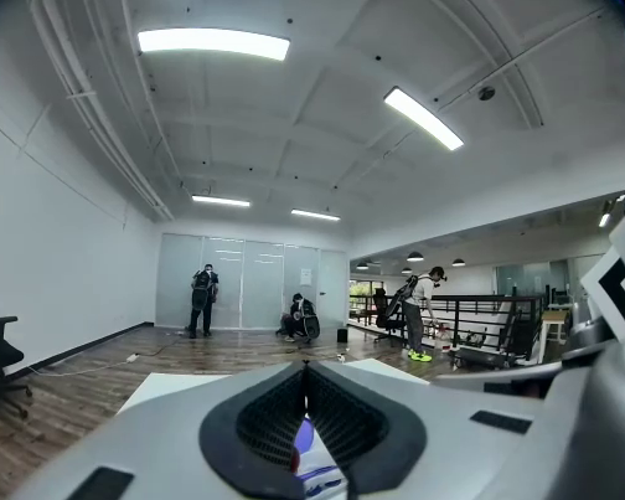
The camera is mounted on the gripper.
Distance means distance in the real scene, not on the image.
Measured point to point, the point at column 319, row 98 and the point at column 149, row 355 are 14.0 feet apart.
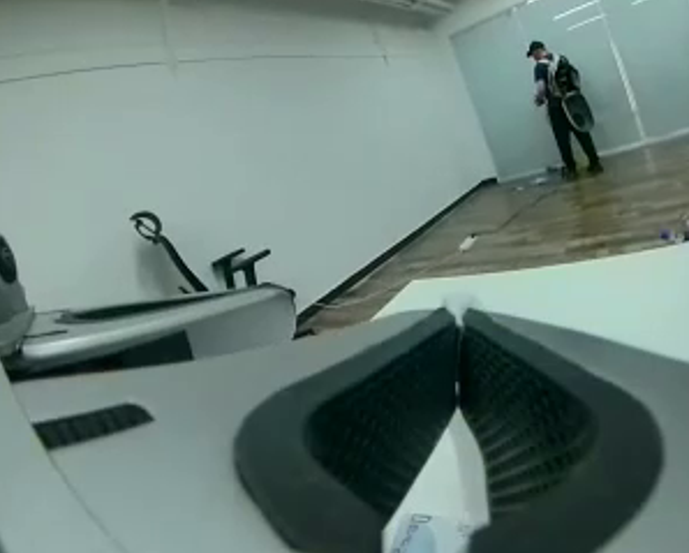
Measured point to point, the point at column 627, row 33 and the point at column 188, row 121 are 14.6 feet apart.
